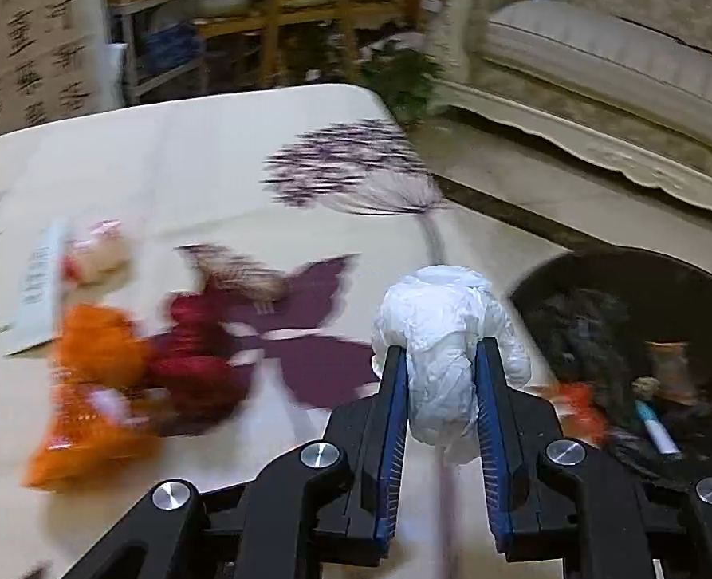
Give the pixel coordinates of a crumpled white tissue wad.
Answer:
(444,335)

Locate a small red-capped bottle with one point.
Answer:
[96,255]

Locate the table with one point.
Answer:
(37, 503)

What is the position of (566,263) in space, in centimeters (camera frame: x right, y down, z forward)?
(17.7, -2.0, 38.5)

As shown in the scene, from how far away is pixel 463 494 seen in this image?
6.82 inches

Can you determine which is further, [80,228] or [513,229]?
[513,229]

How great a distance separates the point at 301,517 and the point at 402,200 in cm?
25.1

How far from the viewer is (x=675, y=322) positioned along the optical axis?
1.257 ft

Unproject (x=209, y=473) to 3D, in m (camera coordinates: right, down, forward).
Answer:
(-0.060, 0.073, 0.179)

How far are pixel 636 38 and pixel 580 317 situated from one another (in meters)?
1.309

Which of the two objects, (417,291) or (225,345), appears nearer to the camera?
(417,291)

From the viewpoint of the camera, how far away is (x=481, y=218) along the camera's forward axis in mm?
1320

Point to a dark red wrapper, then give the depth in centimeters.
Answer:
[196,358], 18.9 centimeters

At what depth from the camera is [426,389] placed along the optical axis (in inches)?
4.42

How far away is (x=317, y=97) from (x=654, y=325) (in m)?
0.373

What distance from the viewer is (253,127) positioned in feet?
1.215

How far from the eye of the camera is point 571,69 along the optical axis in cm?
124.4

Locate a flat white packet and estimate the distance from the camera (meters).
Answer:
(37, 286), 0.231 meters

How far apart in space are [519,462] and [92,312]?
0.574ft

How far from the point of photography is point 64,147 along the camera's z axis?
352mm

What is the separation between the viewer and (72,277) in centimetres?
23.6

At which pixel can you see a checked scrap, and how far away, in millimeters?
[239, 269], 243 millimeters
